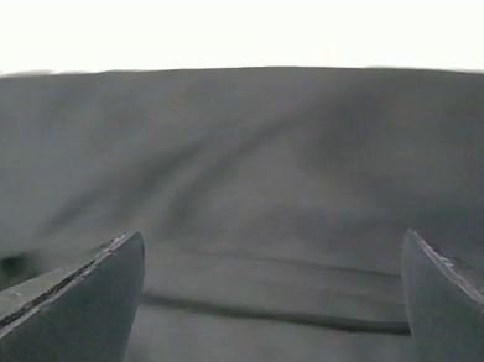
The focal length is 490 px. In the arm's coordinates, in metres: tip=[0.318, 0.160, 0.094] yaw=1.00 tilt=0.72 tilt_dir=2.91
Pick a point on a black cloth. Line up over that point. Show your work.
Black cloth: pixel (272, 187)
Going straight down, the gripper lands at: (330, 189)
Gap right in the image ≈ -0.028 m
Gap up in the image ≈ 0.000 m
Image right, in the arm's axes = (cos(yaw), sin(yaw)) = (cos(1.00), sin(1.00)) = (0.540, 0.841)
Image up, in the arm's axes = (-sin(yaw), cos(yaw)) = (-0.841, 0.540)
Move = gap right * image right + gap up * image up = -0.028 * (0.540, 0.841) + 0.000 * (-0.841, 0.540) = (-0.015, -0.024) m
Goal = tip + move = (0.318, 0.160) + (-0.015, -0.024) = (0.303, 0.136) m
Distance to move = sqrt((-0.015)^2 + (-0.024)^2) = 0.028 m
Lined up already (within 0.02 m)? 0.028 >= 0.02, so no
